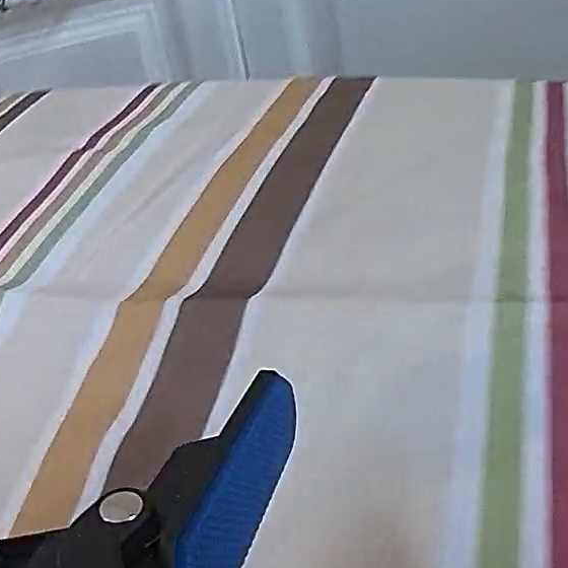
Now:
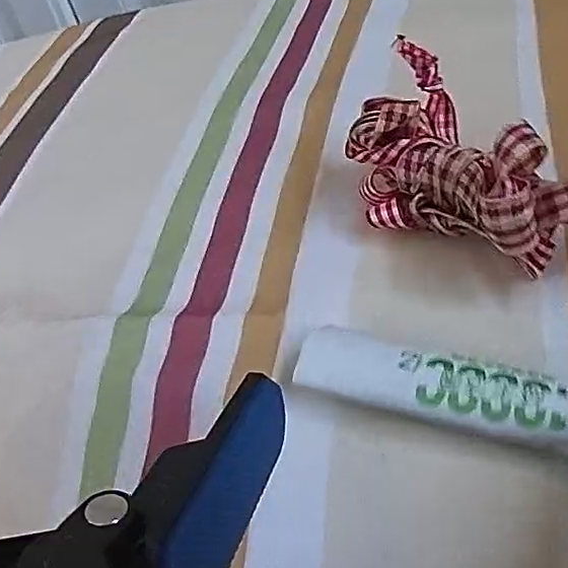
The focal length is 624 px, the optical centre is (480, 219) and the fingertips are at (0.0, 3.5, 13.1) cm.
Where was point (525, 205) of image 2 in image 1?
out of view
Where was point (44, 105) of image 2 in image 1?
[308, 140]
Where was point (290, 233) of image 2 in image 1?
out of view
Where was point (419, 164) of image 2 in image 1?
out of view
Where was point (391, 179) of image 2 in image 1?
out of view
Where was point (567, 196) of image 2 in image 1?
out of view
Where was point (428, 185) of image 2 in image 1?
out of view
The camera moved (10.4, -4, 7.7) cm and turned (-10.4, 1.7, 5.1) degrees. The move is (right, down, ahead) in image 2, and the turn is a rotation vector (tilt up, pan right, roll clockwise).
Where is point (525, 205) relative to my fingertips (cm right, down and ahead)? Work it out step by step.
Same point in image 1: out of view, so can't triangulate
Depth ~ 14.2 cm
Right of the camera = (x - centre x) * depth / focal length = (525 - 480) * 14.2 / 624 = 1.0 cm
Down from the camera = (y - centre y) * depth / focal length = (205 - 219) * 14.2 / 624 = -0.3 cm
Offset = (right, down, depth) - fingertips = (1.0, -0.3, 14.2) - (0.0, 3.5, 13.1) = (1.0, -3.8, 1.1) cm
If I closed now, would that point be between the fingertips? no
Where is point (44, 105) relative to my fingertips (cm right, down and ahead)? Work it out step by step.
Same point in image 1: (308, 140)
Lens distortion: too large to triangulate
Depth ~ 25.4 cm
Right of the camera ~ -22.0 cm
Down from the camera ~ -5.7 cm
Offset = (right, down, depth) - fingertips = (-22.0, -5.7, 25.4) - (0.0, 3.5, 13.1) = (-22.0, -9.2, 12.3) cm
If I closed now, would that point be between the fingertips? no
